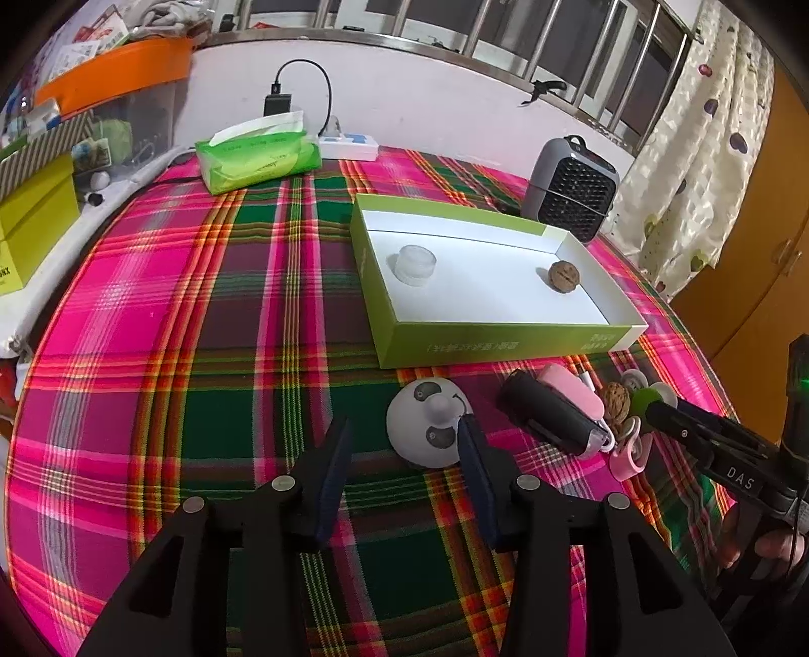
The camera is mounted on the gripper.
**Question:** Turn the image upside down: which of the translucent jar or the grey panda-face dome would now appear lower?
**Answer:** The translucent jar

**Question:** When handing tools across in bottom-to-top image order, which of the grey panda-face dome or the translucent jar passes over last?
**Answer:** The translucent jar

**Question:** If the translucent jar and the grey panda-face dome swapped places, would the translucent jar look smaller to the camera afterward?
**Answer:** No

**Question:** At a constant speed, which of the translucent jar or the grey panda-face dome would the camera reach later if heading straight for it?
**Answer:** The translucent jar

